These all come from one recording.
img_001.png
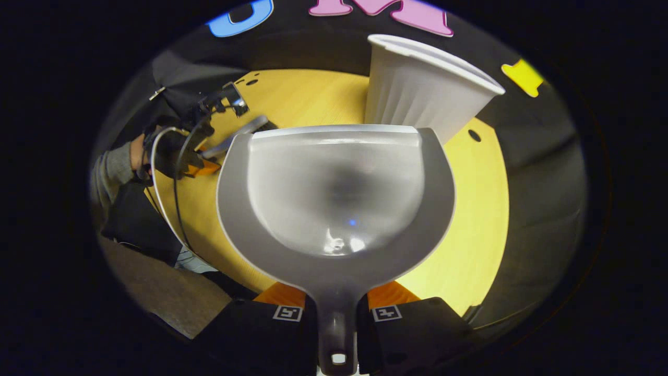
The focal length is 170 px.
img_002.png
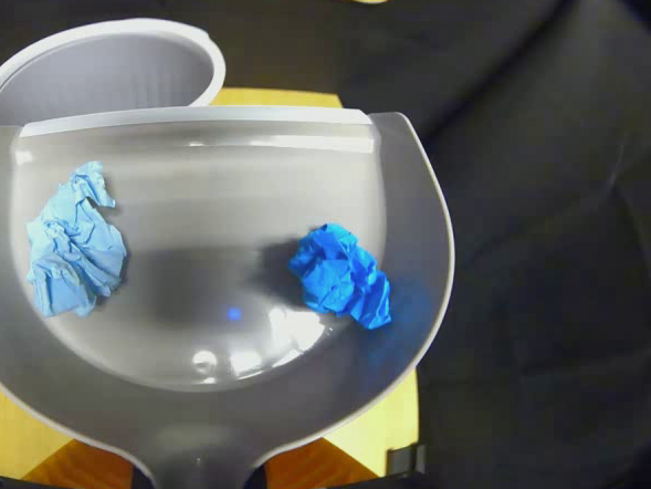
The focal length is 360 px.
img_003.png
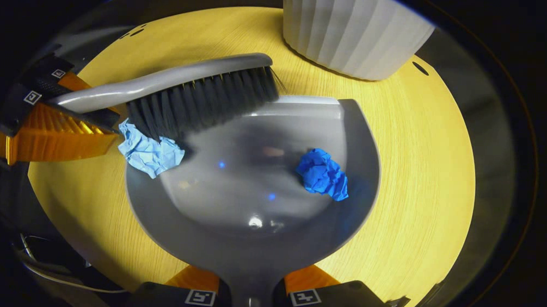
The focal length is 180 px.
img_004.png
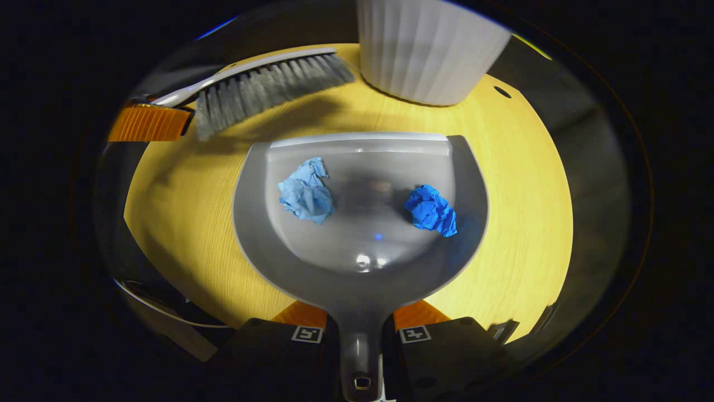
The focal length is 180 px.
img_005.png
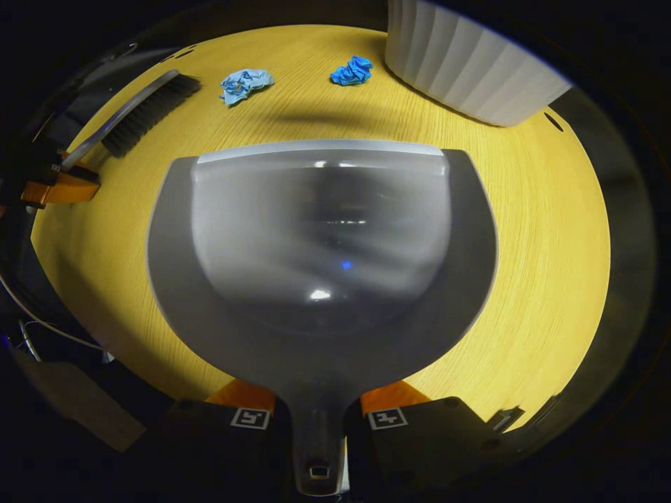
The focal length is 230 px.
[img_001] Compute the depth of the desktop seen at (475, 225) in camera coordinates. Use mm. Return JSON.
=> {"estimate_mm": 257}
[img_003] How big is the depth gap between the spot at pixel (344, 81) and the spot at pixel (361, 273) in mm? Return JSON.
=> {"estimate_mm": 76}
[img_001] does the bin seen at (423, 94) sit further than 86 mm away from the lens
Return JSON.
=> {"estimate": true}
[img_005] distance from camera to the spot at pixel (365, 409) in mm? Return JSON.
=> {"estimate_mm": 68}
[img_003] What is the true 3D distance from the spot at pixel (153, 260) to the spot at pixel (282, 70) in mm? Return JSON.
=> {"estimate_mm": 289}
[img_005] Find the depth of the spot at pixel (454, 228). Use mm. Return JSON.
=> {"estimate_mm": 147}
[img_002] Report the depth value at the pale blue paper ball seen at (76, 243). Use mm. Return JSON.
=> {"estimate_mm": 131}
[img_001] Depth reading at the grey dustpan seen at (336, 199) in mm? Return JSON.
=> {"estimate_mm": 155}
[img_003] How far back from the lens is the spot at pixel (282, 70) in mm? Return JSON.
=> {"estimate_mm": 196}
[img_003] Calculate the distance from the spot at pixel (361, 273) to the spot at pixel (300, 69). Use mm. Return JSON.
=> {"estimate_mm": 272}
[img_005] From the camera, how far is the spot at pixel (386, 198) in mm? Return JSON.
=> {"estimate_mm": 151}
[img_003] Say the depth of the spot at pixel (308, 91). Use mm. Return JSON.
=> {"estimate_mm": 186}
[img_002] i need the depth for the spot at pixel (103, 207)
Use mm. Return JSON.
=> {"estimate_mm": 143}
